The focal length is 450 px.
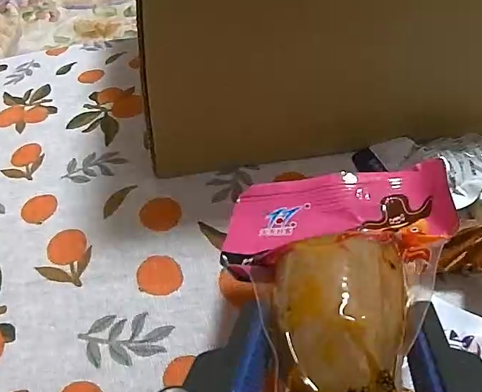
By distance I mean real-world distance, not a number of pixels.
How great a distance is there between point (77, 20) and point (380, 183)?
3.778ft

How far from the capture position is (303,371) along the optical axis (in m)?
0.097

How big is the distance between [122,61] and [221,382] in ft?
0.964

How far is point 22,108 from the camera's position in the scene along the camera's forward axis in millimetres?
282

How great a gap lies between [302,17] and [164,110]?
74 millimetres

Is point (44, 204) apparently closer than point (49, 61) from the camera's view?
Yes

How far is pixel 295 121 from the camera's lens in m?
0.224

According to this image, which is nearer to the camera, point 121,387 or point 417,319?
point 417,319

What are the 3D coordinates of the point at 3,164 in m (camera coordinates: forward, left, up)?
(0.241, 0.145, 0.018)

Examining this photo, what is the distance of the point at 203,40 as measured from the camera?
0.181 metres

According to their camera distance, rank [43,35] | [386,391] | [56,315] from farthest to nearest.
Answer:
[43,35] → [56,315] → [386,391]

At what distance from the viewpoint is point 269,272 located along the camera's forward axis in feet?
0.425

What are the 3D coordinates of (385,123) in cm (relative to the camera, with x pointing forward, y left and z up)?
(23.9, -8.0, 4.1)

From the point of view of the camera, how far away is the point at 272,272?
4.98 inches

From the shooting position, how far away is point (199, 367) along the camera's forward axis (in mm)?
95

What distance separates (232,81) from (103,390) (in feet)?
0.461

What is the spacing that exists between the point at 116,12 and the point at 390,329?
48.28 inches

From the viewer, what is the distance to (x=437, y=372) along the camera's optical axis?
82mm

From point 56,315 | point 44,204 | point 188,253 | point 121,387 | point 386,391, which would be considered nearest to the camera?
point 386,391

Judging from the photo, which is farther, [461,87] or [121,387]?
[461,87]

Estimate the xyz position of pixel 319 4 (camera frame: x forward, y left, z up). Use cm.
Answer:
(17.7, -3.0, 8.3)

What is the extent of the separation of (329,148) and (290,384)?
0.168 metres

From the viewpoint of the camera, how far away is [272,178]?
232 millimetres
